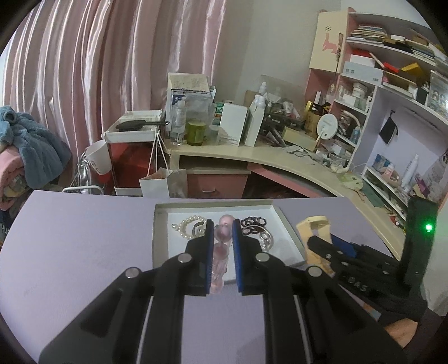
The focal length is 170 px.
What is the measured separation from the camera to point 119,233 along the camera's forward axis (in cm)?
30.3

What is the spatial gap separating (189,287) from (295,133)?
1024mm

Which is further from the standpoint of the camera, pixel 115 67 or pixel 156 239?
pixel 115 67

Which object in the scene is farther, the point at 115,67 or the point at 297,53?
the point at 297,53

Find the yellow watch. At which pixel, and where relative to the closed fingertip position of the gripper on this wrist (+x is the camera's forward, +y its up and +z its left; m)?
(312, 228), offset (0.078, -0.027, -0.122)

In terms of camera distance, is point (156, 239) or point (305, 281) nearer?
point (305, 281)

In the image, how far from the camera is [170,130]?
27.13 inches

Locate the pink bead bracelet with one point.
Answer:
(220, 253)

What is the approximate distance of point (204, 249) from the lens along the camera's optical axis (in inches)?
3.28

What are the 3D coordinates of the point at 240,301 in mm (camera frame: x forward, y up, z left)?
(242, -201, -28)

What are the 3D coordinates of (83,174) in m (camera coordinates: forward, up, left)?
(0.616, 0.043, 0.665)

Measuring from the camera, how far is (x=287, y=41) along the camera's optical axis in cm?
81.0

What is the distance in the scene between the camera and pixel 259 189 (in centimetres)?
114.7

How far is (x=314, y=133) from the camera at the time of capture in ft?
3.27

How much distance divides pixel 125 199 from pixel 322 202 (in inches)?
24.25

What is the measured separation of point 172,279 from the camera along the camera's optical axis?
5.8cm

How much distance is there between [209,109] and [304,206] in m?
0.55

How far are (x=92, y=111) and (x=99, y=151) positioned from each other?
456 millimetres

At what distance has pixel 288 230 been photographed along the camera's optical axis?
0.38 meters
